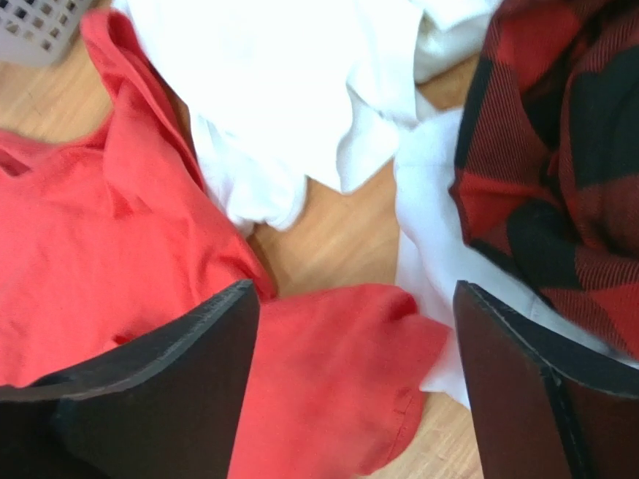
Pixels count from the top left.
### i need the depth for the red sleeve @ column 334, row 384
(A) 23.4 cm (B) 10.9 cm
A

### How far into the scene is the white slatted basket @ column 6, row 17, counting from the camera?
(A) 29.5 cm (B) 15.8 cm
A

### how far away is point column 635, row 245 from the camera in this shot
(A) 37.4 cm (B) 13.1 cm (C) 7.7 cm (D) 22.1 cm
B

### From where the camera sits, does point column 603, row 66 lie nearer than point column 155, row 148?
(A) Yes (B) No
A

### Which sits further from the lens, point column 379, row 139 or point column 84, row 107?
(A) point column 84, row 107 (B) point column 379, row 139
A

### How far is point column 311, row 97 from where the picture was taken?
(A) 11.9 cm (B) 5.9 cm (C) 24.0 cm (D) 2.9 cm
C

